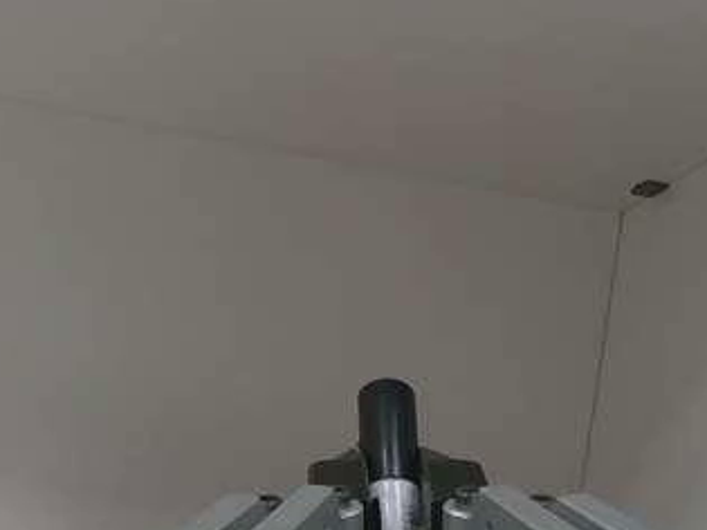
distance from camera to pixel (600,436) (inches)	15.7
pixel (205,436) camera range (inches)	16.3
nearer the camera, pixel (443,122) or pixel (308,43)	pixel (308,43)
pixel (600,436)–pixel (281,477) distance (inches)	5.8
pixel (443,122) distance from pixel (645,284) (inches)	4.6
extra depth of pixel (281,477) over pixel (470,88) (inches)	4.1
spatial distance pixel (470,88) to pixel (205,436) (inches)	8.2
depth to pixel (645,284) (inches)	15.0
